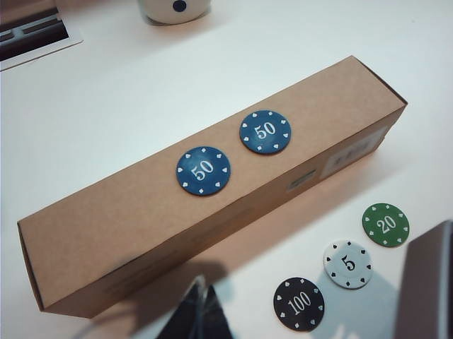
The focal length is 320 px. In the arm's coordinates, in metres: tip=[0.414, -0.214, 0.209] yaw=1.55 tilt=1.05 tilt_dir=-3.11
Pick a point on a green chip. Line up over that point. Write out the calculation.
Green chip: at (386, 224)
Going straight down, the gripper lands at: (234, 338)
Error right in the image ≈ 0.128 m
Error up in the image ≈ 0.090 m
Image right, in the arm's axes = (cos(yaw), sin(yaw)) = (cos(1.55), sin(1.55)) = (0.021, 1.000)
Image up, in the arm's axes = (-sin(yaw), cos(yaw)) = (-1.000, 0.021)
Move = error right × image right + error up × image up = 0.128 × (0.021, 1.000) + 0.090 × (-1.000, 0.021) = (-0.087, 0.130) m
New position = tip + move = (0.414, -0.214) + (-0.087, 0.130) = (0.327, -0.084) m
Length of the move = √((-0.087)² + 0.130²) = 0.156 m
Lined up already (within 0.02 m)? 0.156 ≥ 0.02, so no
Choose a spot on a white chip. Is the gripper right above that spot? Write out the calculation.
White chip: at (348, 268)
Going straight down, the gripper lands at: (234, 338)
Error right in the image ≈ 0.091 m
Error up in the image ≈ 0.052 m
Image right, in the arm's axes = (cos(yaw), sin(yaw)) = (cos(1.55), sin(1.55)) = (0.021, 1.000)
Image up, in the arm's axes = (-sin(yaw), cos(yaw)) = (-1.000, 0.021)
Move = error right × image right + error up × image up = 0.091 × (0.021, 1.000) + 0.052 × (-1.000, 0.021) = (-0.050, 0.092) m
New position = tip + move = (0.414, -0.214) + (-0.050, 0.092) = (0.364, -0.122) m
Length of the move = √((-0.050)² + 0.092²) = 0.105 m
Lined up (within 0.02 m)? 0.105 ≥ 0.02, so no
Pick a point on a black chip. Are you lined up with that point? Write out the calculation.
Black chip: at (299, 305)
Going straight down, the gripper lands at: (234, 338)
Error right in the image ≈ 0.050 m
Error up in the image ≈ 0.023 m
Image right, in the arm's axes = (cos(yaw), sin(yaw)) = (cos(1.55), sin(1.55)) = (0.021, 1.000)
Image up, in the arm's axes = (-sin(yaw), cos(yaw)) = (-1.000, 0.021)
Move = error right × image right + error up × image up = 0.050 × (0.021, 1.000) + 0.023 × (-1.000, 0.021) = (-0.022, 0.050) m
New position = tip + move = (0.414, -0.214) + (-0.022, 0.050) = (0.392, -0.164) m
Length of the move = √((-0.022)² + 0.050²) = 0.055 m
Lined up (within 0.02 m)? 0.055 ≥ 0.02, so no
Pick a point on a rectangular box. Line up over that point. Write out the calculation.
Rectangular box: at (104, 240)
Going straight down, the gripper lands at: (234, 338)
Error right in the image ≈ -0.081 m
Error up in the image ≈ 0.049 m
Image right, in the arm's axes = (cos(yaw), sin(yaw)) = (cos(1.55), sin(1.55)) = (0.021, 1.000)
Image up, in the arm's axes = (-sin(yaw), cos(yaw)) = (-1.000, 0.021)
Move = error right × image right + error up × image up = -0.081 × (0.021, 1.000) + 0.049 × (-1.000, 0.021) = (-0.051, -0.080) m
New position = tip + move = (0.414, -0.214) + (-0.051, -0.080) = (0.363, -0.294) m
Length of the move = √((-0.051)² + (-0.080)²) = 0.095 m
Lined up already (within 0.02 m)? 0.095 ≥ 0.02, so no
